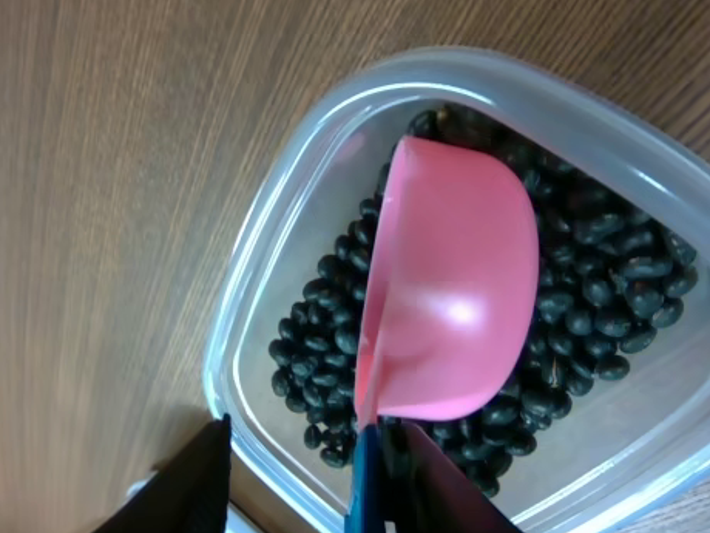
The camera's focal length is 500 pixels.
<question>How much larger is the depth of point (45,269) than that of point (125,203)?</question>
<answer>0.071 m.</answer>
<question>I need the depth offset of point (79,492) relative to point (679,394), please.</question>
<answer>0.382 m.</answer>
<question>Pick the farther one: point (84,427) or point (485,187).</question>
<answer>Point (84,427).</answer>
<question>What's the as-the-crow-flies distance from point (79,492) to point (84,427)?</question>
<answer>0.128 m.</answer>
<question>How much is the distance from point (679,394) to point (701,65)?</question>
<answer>0.088 m.</answer>
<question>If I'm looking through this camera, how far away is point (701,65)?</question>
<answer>0.140 m.</answer>
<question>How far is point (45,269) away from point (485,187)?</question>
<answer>0.333 m.</answer>
